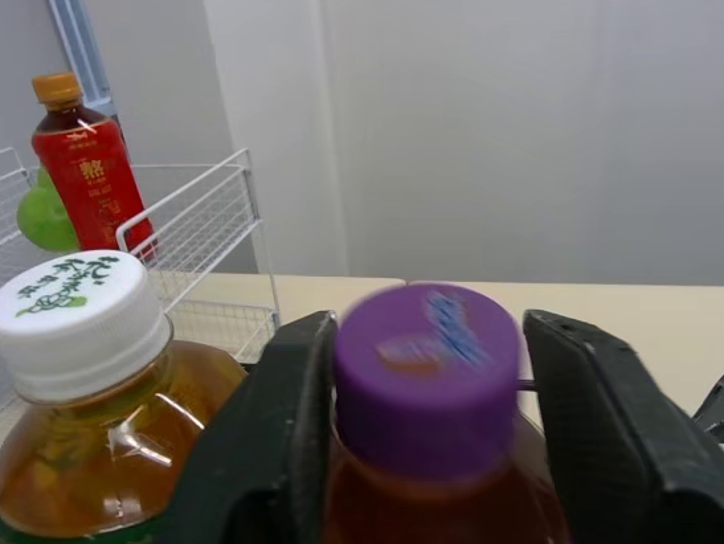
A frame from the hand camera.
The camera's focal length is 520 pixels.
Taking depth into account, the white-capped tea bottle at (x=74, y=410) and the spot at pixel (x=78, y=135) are 328 millimetres apart.
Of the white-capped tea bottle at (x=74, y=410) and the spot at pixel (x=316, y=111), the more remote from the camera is the spot at pixel (x=316, y=111).
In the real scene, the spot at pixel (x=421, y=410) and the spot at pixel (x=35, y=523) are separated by 94 millimetres, point to point.
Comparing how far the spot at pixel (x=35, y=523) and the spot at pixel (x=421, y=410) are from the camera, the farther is the spot at pixel (x=35, y=523).
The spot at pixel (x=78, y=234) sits 415 millimetres from the camera.
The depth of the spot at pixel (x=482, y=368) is 73 millimetres.
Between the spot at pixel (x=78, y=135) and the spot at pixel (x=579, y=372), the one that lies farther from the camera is the spot at pixel (x=78, y=135).
